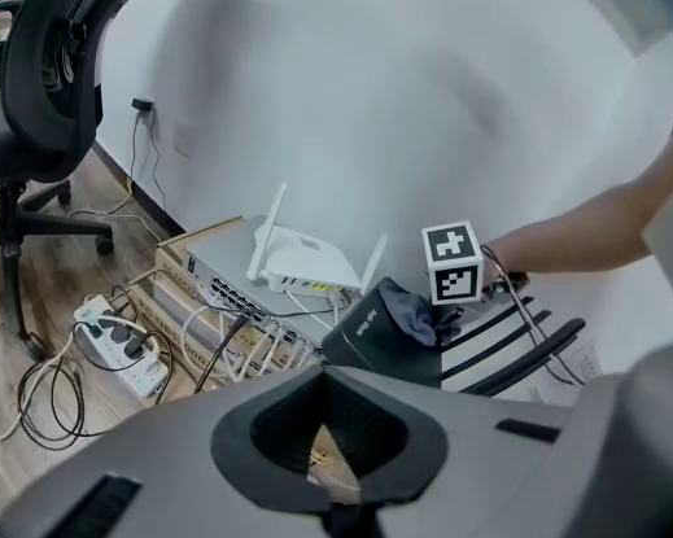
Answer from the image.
d_depth(point (352, 198), point (392, 143)) (centimeters): 6.8
distance point (156, 363) to point (222, 249) (centimeters): 26.3
range to point (156, 363) (centimeters): 25.5
more distant: point (384, 156) or point (336, 241): point (336, 241)
distance point (342, 241) to point (336, 241) (centimeters): 1.5
